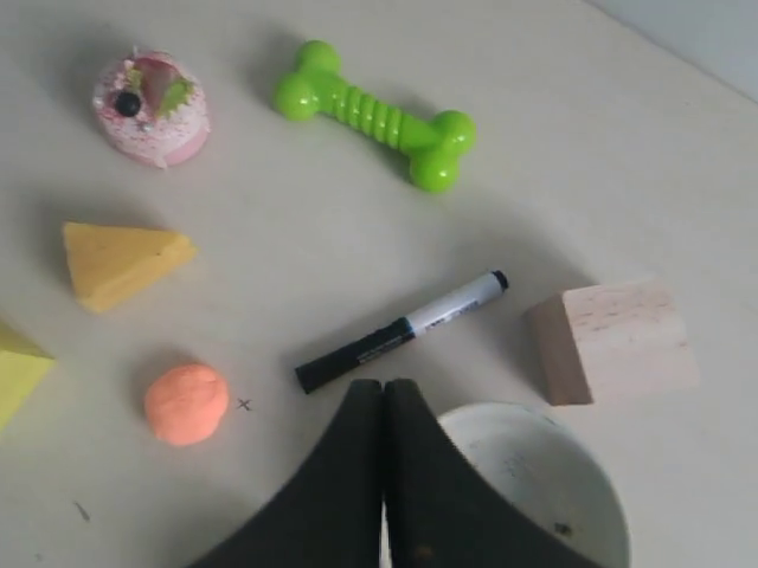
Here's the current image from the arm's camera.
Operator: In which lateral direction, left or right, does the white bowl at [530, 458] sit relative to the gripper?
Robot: right
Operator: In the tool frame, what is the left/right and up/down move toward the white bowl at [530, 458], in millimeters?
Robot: 87 millimeters to the right; 146 millimeters down
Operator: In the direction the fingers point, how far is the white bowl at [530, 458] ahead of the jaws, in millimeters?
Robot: about 170 millimeters
